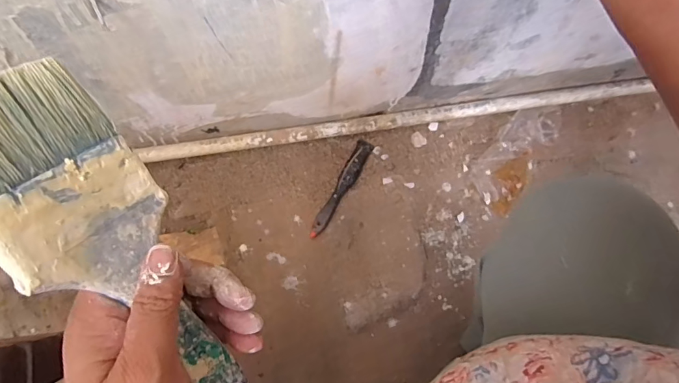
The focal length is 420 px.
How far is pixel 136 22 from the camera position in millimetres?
384

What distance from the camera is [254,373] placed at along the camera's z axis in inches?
23.73

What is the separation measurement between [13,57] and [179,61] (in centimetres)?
14.7

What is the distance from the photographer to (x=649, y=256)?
33.3 centimetres

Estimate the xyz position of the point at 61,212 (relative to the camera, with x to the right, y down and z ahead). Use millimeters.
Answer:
(-120, 9, 183)

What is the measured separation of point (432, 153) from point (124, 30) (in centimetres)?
47.3

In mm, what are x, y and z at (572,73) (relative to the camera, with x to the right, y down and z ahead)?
(340, -173, 619)

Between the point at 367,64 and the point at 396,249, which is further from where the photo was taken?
the point at 396,249

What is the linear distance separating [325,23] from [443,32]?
0.137 meters

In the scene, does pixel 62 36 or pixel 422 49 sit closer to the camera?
pixel 62 36

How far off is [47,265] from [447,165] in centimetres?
60.7

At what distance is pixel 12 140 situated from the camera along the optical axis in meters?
0.176

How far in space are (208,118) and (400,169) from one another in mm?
302

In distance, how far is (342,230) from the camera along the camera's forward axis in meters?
0.656

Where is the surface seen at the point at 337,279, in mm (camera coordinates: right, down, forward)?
(-3, 132, 640)

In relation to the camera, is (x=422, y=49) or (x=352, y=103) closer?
(x=422, y=49)

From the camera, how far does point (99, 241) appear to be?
0.193 metres

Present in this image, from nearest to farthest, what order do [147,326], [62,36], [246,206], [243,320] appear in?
1. [147,326]
2. [243,320]
3. [62,36]
4. [246,206]

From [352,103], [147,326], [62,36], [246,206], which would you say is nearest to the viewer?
[147,326]

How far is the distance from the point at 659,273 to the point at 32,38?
567 mm

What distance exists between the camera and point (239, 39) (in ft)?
1.415

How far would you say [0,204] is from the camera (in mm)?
166

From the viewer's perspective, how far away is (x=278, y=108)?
1.902 feet
